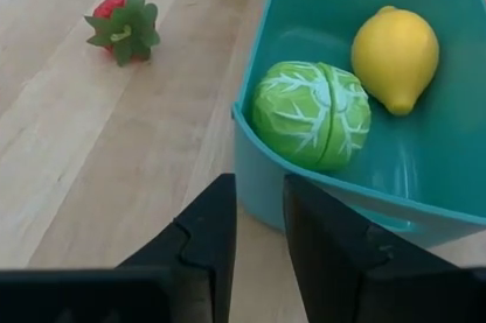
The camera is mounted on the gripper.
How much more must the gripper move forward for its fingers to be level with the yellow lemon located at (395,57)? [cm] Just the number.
9.1

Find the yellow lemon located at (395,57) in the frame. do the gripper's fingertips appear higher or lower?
lower

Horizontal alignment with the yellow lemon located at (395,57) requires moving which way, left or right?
right

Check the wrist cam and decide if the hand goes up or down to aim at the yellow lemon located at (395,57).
up

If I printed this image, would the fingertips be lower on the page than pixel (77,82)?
yes

